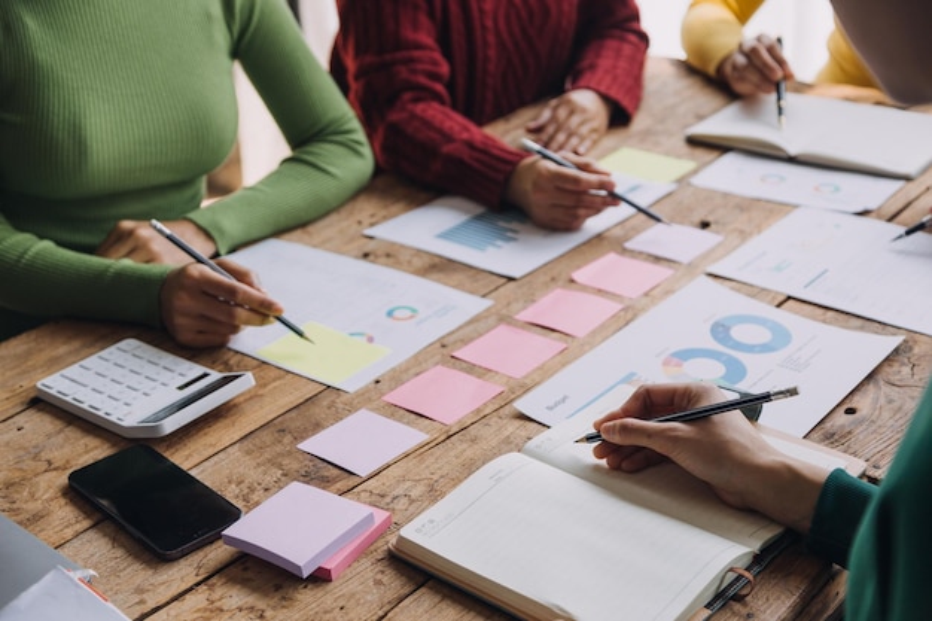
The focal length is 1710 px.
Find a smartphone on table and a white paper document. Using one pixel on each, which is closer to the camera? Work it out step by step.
Smartphone on table: at (155, 501), depth ~ 114.1 cm
White paper document: at (718, 355), depth ~ 128.3 cm
Comparison: 114.1 < 128.3
Closer: smartphone on table
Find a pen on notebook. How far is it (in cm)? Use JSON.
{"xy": [707, 410], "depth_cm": 111.7}
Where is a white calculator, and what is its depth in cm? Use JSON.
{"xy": [140, 389], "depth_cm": 127.2}
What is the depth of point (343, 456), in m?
1.188
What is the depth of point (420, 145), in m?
1.661
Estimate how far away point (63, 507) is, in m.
1.149
